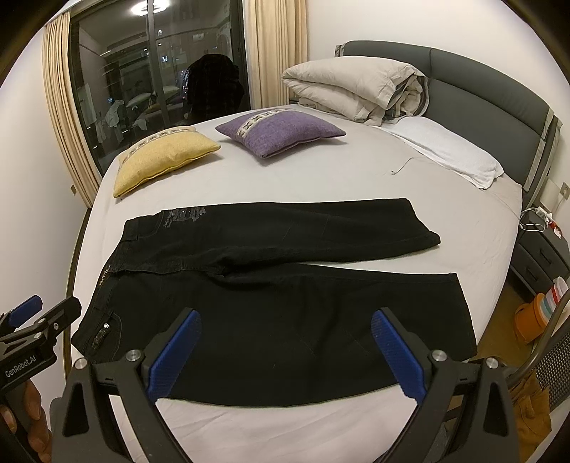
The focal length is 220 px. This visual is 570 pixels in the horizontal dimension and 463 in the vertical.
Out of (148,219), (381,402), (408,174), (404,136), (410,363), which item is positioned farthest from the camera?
(404,136)

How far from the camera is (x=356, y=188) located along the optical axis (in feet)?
2.034

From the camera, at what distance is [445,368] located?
5.7 cm

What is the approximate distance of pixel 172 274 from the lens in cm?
37.8

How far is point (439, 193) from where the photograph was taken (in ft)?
2.053

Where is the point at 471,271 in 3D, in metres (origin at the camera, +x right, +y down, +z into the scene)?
(0.453, 0.058, 0.389)

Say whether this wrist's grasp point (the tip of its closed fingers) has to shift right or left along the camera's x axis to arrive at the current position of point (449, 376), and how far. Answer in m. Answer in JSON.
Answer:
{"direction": "right", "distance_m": 0.058}

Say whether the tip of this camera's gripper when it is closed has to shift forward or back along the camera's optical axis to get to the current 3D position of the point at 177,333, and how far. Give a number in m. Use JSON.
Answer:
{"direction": "back", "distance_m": 0.042}

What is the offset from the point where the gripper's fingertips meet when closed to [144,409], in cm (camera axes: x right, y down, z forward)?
(-4.3, 1.2, -8.7)

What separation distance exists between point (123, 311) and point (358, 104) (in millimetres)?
1502

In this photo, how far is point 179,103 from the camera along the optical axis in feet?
6.731

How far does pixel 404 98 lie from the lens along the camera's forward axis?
105.0cm

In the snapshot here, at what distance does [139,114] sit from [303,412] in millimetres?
3319

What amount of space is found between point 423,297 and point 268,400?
315mm

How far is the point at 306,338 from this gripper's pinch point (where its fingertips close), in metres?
0.206

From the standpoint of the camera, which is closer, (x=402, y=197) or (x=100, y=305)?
(x=100, y=305)

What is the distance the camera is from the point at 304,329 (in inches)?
12.46

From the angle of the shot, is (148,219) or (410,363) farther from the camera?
(148,219)

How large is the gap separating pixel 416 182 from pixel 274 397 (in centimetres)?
78.6

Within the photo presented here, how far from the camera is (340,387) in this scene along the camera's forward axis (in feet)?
0.830

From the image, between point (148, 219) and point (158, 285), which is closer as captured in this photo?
point (158, 285)

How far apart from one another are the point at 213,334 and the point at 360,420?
251 millimetres

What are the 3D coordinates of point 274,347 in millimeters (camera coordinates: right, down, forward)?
(-15, 145, 297)

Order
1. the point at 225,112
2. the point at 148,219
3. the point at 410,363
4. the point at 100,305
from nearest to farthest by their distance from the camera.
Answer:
the point at 410,363
the point at 100,305
the point at 148,219
the point at 225,112

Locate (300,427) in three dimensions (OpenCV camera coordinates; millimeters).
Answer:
(20, 237, 218)

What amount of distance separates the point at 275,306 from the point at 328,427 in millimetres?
206

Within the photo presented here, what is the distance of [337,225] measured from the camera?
0.477m
